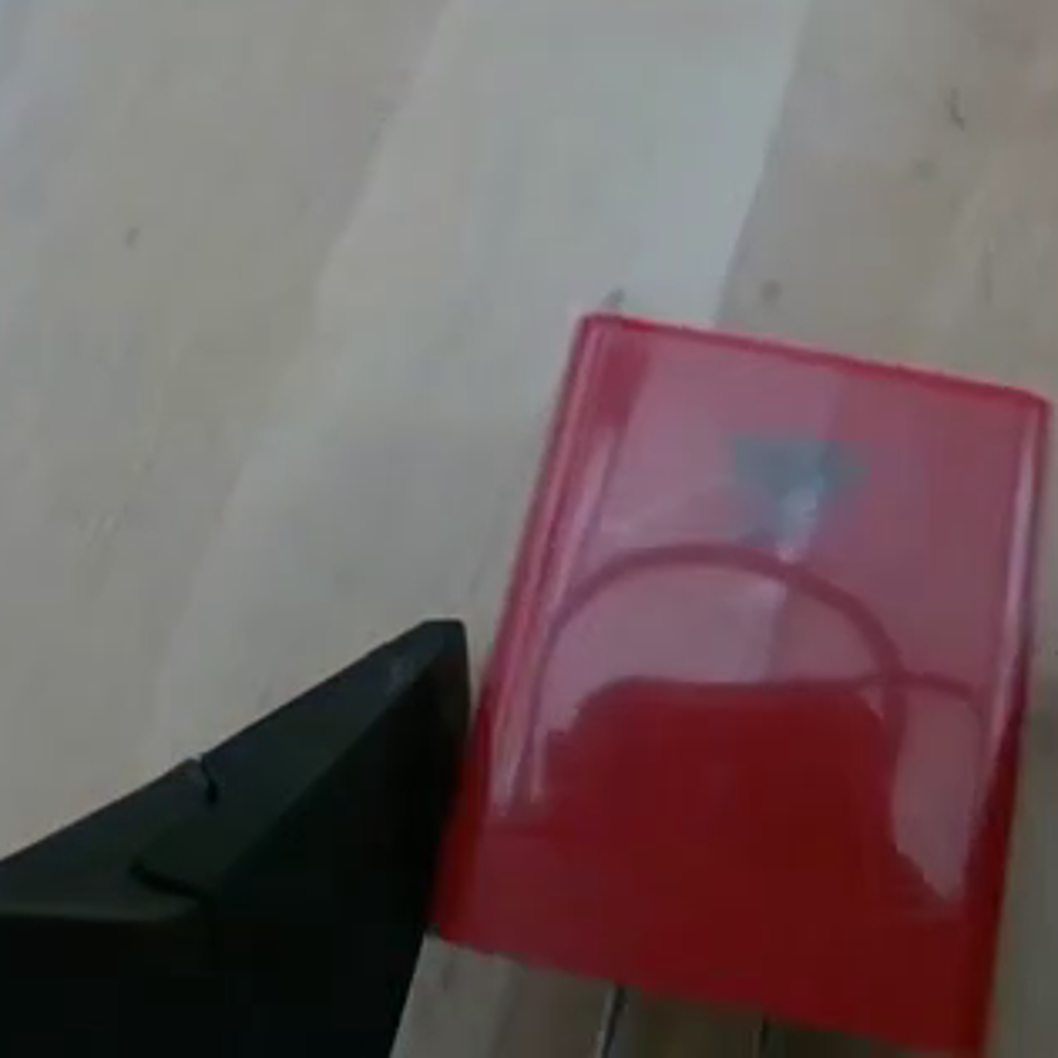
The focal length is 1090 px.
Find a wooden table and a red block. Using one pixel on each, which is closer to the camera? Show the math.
Wooden table: at (85, 250), depth ≈ 13.1 cm
Red block: at (754, 656), depth ≈ 8.5 cm
Depths: 8.5 < 13.1
Answer: red block
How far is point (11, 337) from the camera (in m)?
0.127
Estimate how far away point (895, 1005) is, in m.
0.078
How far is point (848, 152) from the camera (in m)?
0.134
